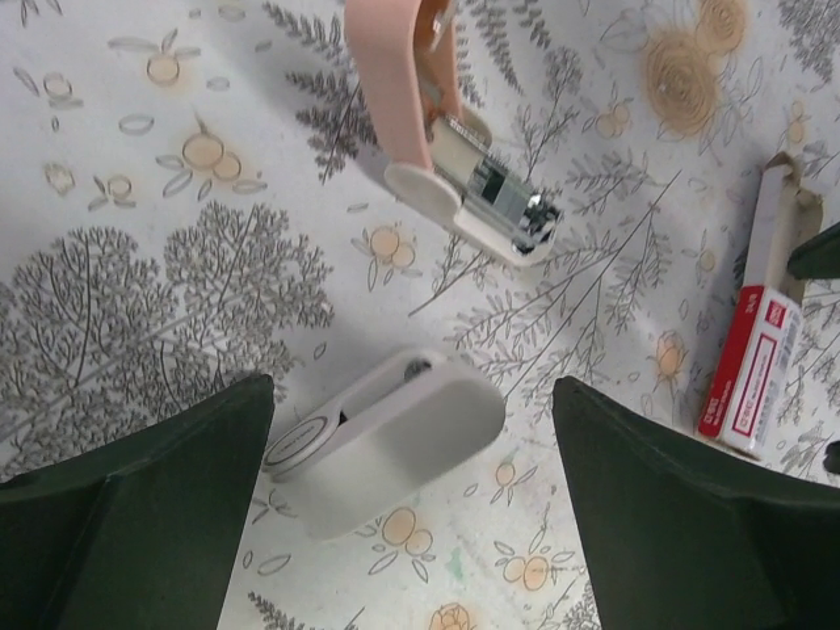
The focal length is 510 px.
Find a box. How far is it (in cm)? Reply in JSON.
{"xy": [751, 377], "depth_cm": 20.8}
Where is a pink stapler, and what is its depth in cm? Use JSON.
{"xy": [441, 171], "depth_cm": 15.3}
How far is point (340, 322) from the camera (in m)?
0.16
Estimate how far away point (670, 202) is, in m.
0.22
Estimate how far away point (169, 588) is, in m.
0.09
